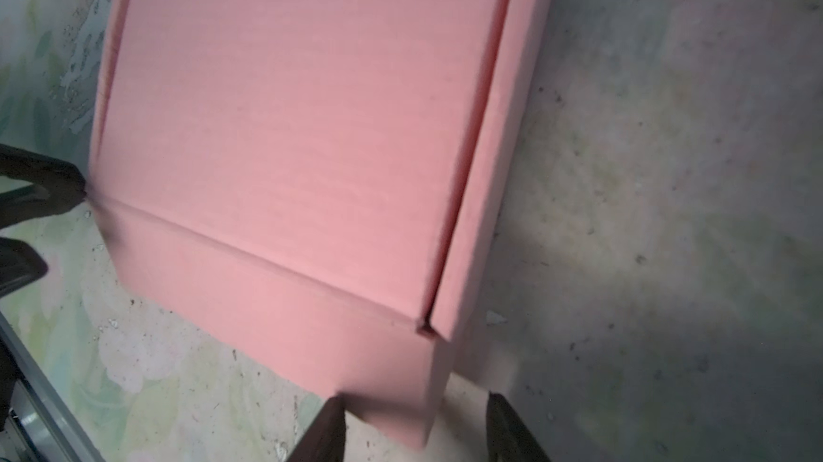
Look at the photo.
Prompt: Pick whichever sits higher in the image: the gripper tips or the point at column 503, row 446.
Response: In the image, the gripper tips appear higher than the point at column 503, row 446.

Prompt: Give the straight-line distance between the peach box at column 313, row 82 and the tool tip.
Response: Close to 9.1 cm.

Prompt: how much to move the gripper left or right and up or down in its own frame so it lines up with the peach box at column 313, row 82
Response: Go 2.5 cm to the left and 8.2 cm up.

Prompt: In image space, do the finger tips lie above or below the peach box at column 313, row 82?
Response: The finger tips appear below the peach box at column 313, row 82 in the picture.

